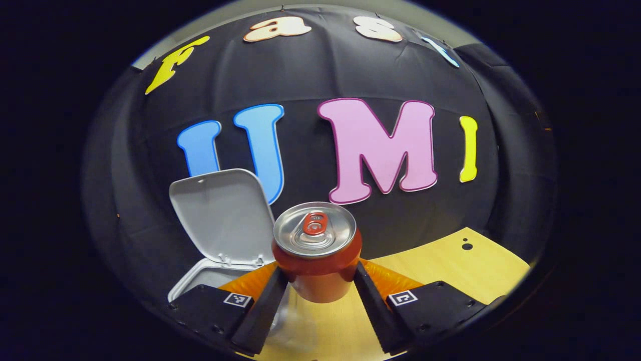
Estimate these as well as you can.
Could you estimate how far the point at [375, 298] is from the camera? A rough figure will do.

7 centimetres

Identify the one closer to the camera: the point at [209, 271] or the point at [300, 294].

the point at [300, 294]

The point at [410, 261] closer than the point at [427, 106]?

no

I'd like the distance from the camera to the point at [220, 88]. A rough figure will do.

31 centimetres

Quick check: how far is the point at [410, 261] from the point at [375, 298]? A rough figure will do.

58 centimetres

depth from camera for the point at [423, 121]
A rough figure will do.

38 centimetres

